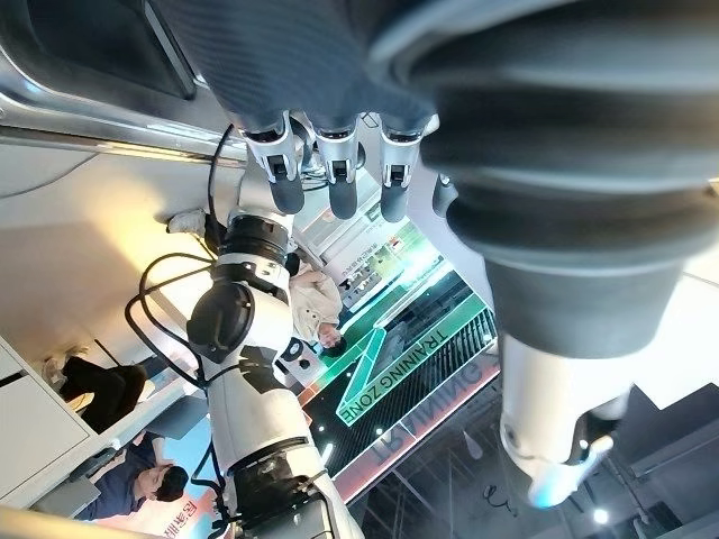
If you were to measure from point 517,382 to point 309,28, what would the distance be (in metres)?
0.091

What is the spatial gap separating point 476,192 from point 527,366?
0.046 m

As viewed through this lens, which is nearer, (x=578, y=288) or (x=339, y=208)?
(x=578, y=288)

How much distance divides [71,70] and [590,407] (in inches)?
15.54

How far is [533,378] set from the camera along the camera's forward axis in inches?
3.45

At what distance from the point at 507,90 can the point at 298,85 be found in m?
0.047

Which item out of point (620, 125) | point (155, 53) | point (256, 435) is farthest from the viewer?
point (155, 53)

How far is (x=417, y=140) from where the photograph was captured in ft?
0.443

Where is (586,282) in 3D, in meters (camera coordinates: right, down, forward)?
(0.040, -0.002, 0.064)

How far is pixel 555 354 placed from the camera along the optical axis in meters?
0.079

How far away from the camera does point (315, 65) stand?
2.79 inches

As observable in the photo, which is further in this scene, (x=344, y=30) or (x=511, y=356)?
(x=511, y=356)

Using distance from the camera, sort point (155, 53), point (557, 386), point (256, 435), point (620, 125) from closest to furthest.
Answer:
point (620, 125) < point (557, 386) < point (256, 435) < point (155, 53)

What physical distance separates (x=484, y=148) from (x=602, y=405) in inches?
2.80

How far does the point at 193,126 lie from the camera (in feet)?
1.368

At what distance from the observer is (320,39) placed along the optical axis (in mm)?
65

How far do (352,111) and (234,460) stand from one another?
0.836 ft

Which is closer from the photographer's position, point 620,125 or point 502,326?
point 620,125

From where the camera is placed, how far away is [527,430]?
99 mm

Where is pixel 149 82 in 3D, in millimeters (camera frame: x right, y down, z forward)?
(-216, -215, 360)

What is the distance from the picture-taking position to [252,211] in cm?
36.5

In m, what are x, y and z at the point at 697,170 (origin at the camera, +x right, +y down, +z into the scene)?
(0.047, -0.018, 0.049)

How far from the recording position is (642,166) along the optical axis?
1.95 inches
